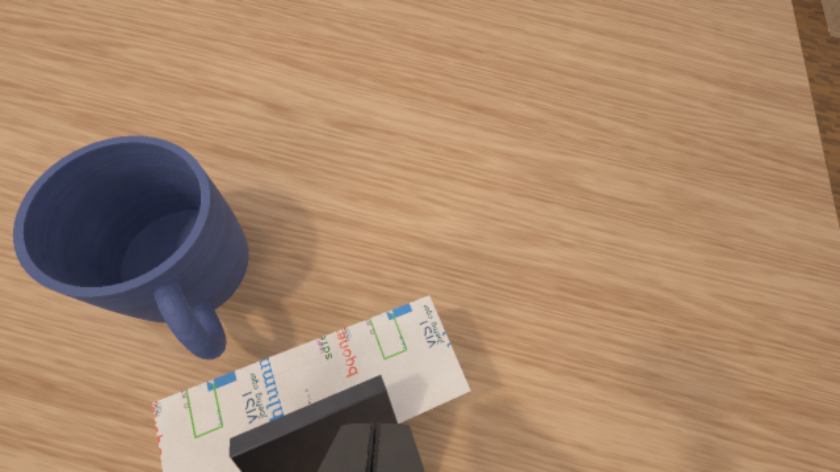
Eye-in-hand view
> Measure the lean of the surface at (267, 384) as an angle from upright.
90 deg
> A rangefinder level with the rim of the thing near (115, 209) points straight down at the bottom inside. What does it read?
6.1 centimeters
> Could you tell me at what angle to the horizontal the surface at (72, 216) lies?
89 deg
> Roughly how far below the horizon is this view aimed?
66 deg
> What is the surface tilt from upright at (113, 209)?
3 deg
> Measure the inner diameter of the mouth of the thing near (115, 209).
6.8 centimeters
